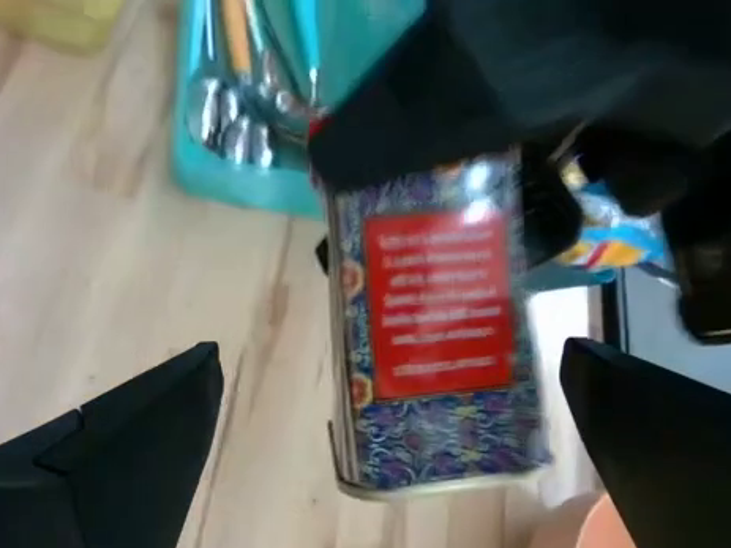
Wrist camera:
Seen in the photo, is the yellow bin @ x=70, y=24 positioned left or right of the smoked-paprika tin @ x=434, y=428? Left.
The yellow bin @ x=70, y=24 is the target. Does the smoked-paprika tin @ x=434, y=428 need to go farther from the camera or closer to it to reach it? Answer with one word. Farther.
The smoked-paprika tin @ x=434, y=428 remains still. In the picture, must the yellow bin @ x=70, y=24 travel down or up to get to it? Down.
